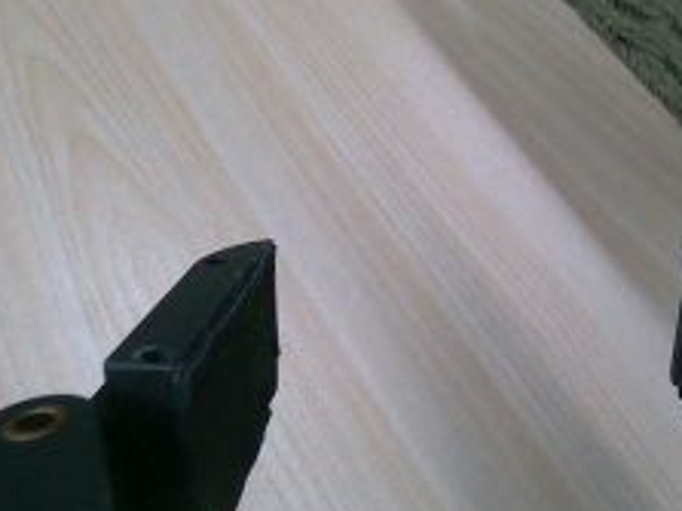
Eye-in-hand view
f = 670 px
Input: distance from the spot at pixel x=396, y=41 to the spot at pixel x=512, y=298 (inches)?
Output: 3.7 inches
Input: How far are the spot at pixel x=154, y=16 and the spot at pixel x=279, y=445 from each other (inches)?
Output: 6.3 inches
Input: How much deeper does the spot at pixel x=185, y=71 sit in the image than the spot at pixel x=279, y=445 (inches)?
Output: 2.1 inches
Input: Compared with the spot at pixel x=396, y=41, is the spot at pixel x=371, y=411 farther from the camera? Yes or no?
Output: no
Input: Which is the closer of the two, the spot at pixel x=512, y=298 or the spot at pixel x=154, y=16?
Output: the spot at pixel x=512, y=298
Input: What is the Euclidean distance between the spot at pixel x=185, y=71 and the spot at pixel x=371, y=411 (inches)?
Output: 5.2 inches
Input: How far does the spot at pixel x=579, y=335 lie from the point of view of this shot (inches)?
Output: 6.6 inches
